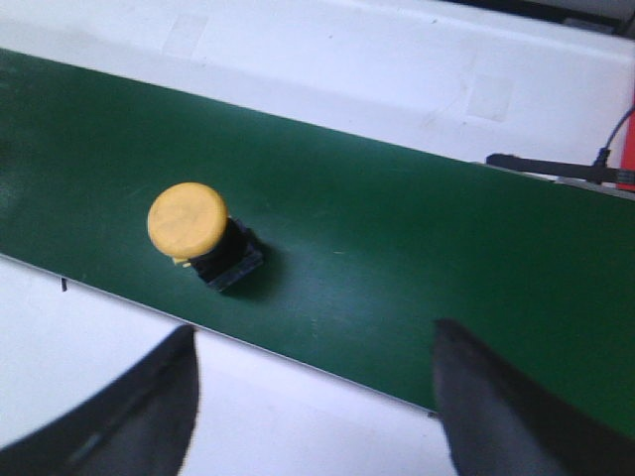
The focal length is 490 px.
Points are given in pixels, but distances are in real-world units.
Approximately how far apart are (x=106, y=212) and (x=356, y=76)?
0.23 metres

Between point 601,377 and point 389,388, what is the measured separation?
0.359ft

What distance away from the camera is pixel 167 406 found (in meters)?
0.09

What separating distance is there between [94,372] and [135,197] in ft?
0.43

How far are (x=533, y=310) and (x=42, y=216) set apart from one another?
30.3cm

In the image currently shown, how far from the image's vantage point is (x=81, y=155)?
330 mm

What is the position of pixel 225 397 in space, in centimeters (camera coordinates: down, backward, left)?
(11.8, -33.8, 6.1)

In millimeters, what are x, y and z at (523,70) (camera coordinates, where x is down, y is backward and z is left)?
(-126, -399, -169)

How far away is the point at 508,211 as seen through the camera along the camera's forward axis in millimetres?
289

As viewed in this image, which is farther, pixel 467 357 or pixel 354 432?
pixel 354 432

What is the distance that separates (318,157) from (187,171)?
0.284 feet

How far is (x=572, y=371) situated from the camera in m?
0.26

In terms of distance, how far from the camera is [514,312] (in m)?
0.27

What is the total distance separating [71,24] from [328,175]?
1.059ft

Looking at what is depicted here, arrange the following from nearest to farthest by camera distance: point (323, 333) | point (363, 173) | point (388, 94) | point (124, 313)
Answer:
point (323, 333), point (363, 173), point (124, 313), point (388, 94)

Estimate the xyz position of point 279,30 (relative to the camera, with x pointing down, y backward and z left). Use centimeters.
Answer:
(-17.4, -43.6, 3.1)

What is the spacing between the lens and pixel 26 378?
352 millimetres

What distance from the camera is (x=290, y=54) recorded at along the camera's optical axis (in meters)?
0.43

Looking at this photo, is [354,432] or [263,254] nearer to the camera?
[263,254]

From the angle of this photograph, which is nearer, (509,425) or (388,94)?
(509,425)

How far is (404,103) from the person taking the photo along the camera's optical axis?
0.40 meters

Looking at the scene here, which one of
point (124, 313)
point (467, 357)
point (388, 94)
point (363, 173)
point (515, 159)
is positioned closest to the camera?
point (467, 357)

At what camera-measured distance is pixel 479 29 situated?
16.43 inches
